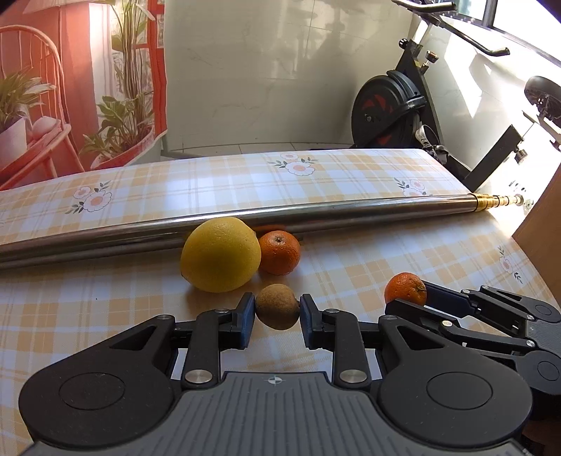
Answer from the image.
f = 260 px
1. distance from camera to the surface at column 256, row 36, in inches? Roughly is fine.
37 inches
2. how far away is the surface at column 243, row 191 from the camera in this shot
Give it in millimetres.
303 millimetres
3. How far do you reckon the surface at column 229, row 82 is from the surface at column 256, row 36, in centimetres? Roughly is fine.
27 centimetres
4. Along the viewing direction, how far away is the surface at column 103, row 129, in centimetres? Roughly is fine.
66 centimetres
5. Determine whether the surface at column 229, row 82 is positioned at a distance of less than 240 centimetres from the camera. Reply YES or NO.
YES
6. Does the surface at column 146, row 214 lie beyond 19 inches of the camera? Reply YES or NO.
NO
